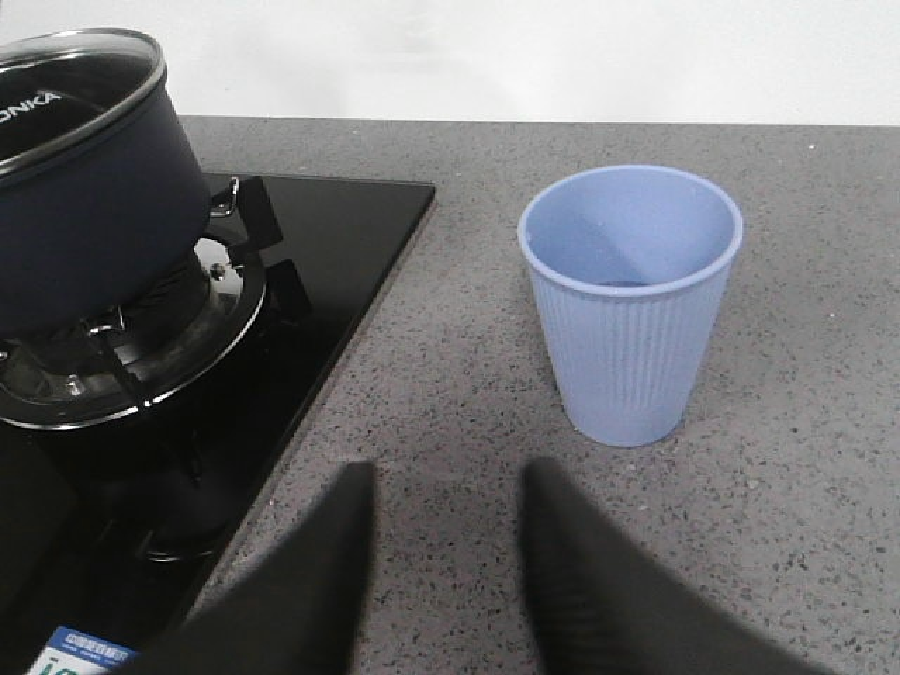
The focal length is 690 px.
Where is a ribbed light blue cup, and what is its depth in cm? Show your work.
Location: (629, 246)
Edge pixels: (569, 414), (652, 166)
Span in pixels = sqrt((652 - 569)^2 + (414 - 166)^2) = 262 px
Real span ≈ 11.5 cm
Distance from the camera = focal length * real span / span in pixels = 690 * 11.5 / 262 = 30.3 cm
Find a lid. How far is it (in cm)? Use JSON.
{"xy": [45, 104], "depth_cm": 31.7}
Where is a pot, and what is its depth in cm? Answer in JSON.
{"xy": [104, 196], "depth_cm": 31.8}
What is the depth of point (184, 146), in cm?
37.4
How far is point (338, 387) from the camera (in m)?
0.377
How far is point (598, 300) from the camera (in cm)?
24.2
